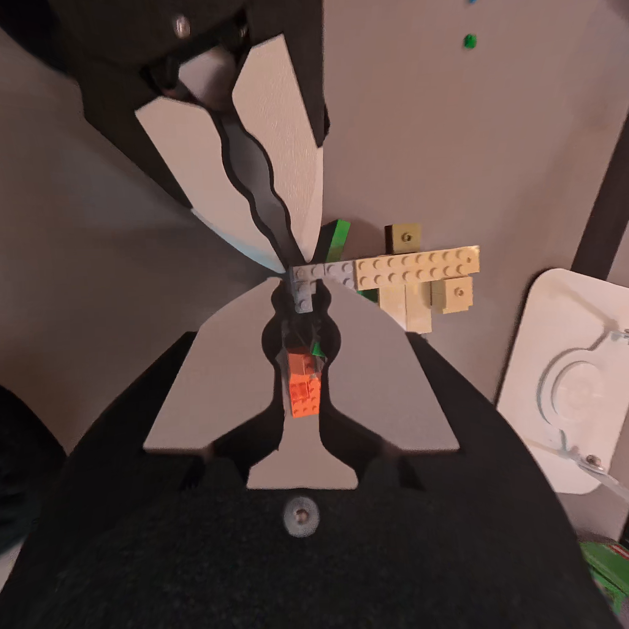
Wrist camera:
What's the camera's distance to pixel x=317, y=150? 0.130m
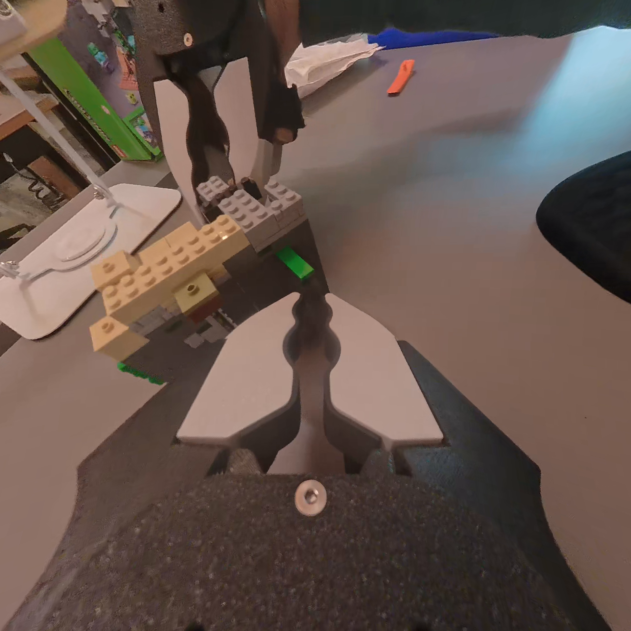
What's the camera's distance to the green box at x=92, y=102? 0.357m
